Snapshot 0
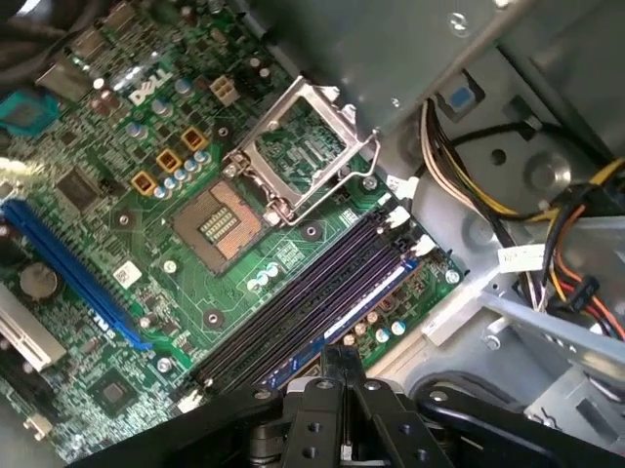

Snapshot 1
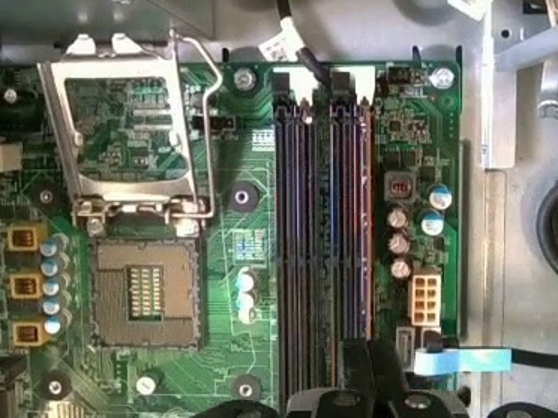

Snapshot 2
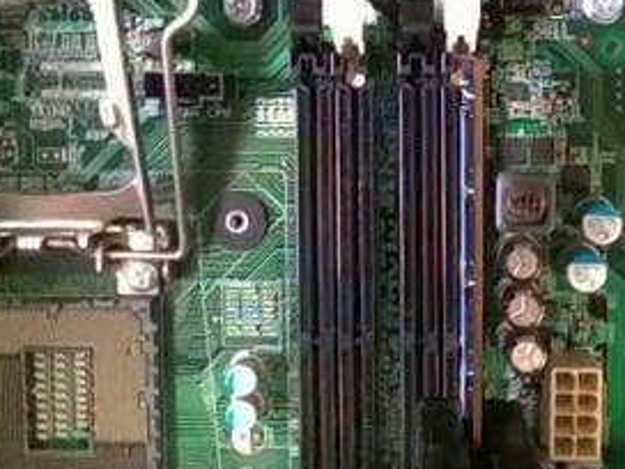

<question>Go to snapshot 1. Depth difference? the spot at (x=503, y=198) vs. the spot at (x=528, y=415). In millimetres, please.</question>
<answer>117mm.</answer>
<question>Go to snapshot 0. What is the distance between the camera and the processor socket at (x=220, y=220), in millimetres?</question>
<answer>217mm.</answer>
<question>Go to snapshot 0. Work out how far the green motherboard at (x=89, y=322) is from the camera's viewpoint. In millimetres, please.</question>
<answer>218mm.</answer>
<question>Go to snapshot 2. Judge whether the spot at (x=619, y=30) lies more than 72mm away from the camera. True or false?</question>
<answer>True.</answer>
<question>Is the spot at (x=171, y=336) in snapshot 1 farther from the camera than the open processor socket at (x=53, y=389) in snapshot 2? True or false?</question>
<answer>True.</answer>
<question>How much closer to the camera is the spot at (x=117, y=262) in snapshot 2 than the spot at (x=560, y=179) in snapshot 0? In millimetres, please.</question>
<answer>43mm.</answer>
